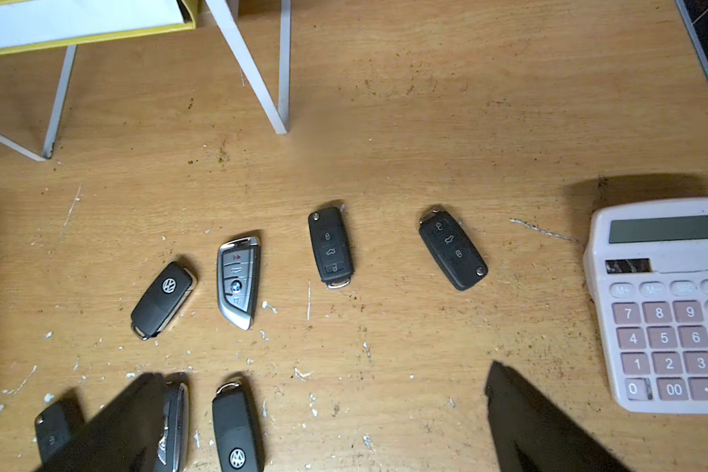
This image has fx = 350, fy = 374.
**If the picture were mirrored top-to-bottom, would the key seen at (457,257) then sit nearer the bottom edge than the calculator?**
Yes

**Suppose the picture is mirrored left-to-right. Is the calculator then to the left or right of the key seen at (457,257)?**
Left

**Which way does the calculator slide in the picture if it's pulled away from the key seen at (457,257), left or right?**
Right

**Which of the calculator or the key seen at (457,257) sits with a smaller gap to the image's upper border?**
The key

